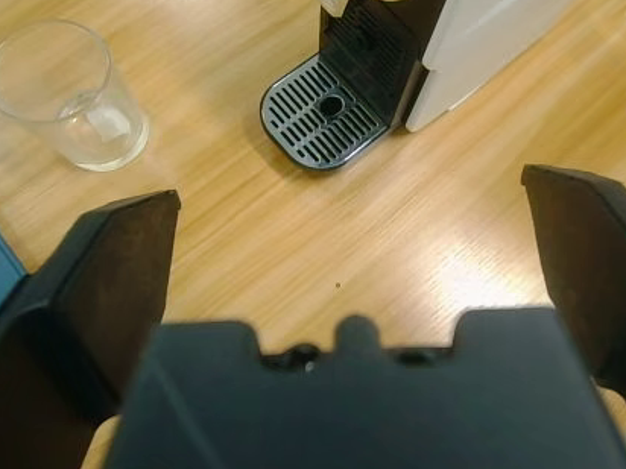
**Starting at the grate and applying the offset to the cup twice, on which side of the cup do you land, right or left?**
left

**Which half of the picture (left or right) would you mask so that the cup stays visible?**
right

